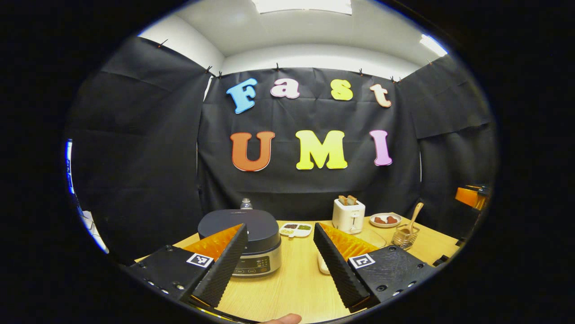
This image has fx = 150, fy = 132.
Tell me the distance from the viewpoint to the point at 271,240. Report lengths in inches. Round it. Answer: about 11 inches
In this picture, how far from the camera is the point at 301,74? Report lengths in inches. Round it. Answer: about 37 inches
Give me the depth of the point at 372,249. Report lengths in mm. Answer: about 75 millimetres
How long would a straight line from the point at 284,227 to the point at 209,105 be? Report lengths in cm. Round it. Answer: about 110 centimetres
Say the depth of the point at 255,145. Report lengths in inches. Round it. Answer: about 35 inches
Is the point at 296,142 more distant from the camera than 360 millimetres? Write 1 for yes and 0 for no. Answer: 1
